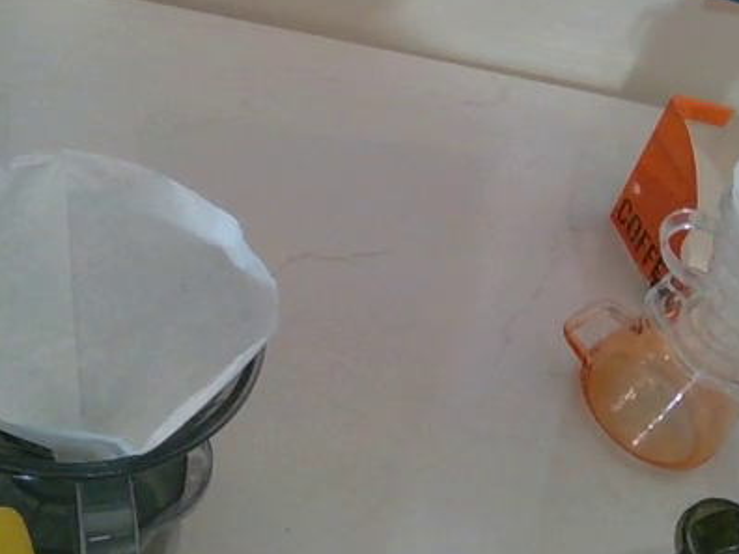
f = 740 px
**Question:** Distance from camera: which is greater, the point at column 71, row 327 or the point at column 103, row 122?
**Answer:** point at column 103, row 122

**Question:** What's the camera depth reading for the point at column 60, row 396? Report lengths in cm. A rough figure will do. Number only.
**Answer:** 23

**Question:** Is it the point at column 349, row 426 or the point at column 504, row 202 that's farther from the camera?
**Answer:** point at column 504, row 202

